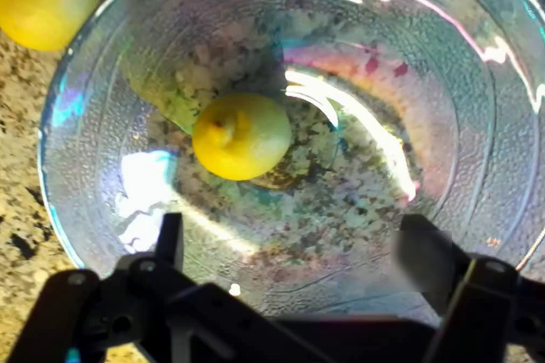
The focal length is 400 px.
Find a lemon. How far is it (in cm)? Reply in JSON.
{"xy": [240, 134], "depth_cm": 25.3}
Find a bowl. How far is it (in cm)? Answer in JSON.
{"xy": [412, 83], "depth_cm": 28.3}
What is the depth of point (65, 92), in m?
0.209
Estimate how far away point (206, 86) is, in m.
0.296
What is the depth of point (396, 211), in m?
0.337
